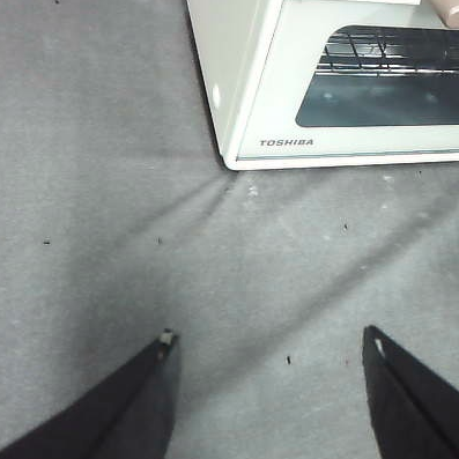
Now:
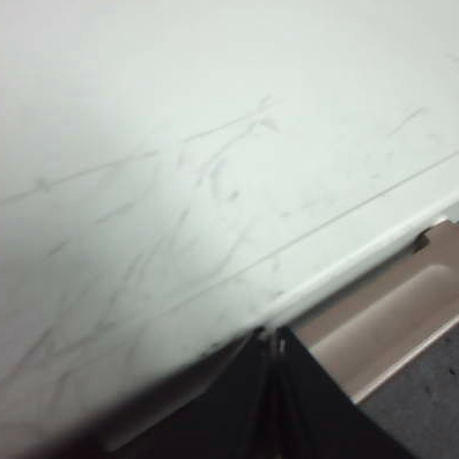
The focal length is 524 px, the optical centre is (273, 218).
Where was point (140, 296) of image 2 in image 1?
out of view
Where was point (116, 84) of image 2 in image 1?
out of view
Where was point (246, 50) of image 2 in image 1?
out of view
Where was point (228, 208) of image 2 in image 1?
out of view
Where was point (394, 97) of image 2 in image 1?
out of view
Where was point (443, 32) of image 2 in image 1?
out of view
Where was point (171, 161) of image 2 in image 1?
out of view
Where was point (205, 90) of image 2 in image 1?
out of view
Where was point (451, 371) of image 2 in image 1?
out of view
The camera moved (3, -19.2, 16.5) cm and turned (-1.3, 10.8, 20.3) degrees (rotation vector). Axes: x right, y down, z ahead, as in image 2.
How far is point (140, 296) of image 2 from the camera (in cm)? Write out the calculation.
In image 1: out of view, so can't triangulate
Estimated depth ≈ 12.2 cm
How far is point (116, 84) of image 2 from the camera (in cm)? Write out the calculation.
In image 1: out of view, so can't triangulate
Estimated depth ≈ 15.8 cm
